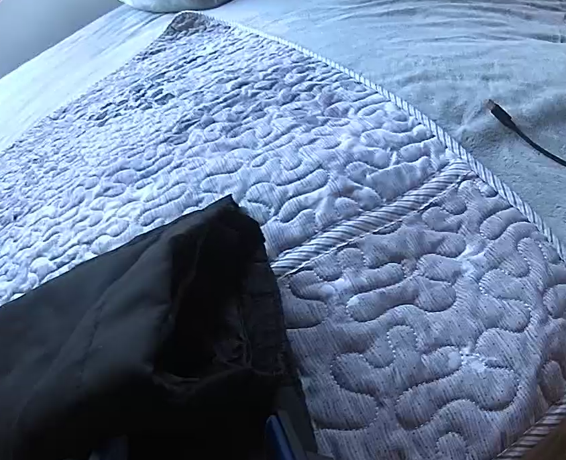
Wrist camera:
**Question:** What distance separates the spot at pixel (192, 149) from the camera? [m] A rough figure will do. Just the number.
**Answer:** 0.38

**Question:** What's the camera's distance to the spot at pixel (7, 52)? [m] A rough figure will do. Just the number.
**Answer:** 1.67

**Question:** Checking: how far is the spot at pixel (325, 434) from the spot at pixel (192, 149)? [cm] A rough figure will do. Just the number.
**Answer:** 29

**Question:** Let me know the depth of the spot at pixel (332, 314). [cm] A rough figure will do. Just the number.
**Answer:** 23

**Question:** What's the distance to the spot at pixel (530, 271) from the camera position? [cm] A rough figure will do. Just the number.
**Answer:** 21

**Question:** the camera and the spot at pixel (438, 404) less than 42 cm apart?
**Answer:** yep

